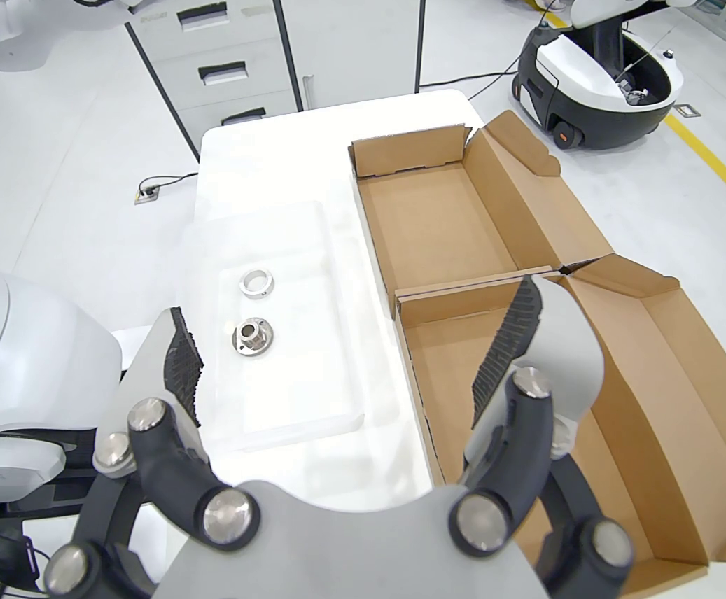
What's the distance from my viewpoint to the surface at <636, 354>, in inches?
15.7

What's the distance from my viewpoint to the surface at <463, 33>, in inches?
89.5

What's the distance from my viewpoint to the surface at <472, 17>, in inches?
94.2

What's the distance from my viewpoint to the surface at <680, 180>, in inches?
58.5

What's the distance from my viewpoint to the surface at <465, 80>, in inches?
77.8

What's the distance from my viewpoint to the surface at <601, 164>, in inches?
62.0

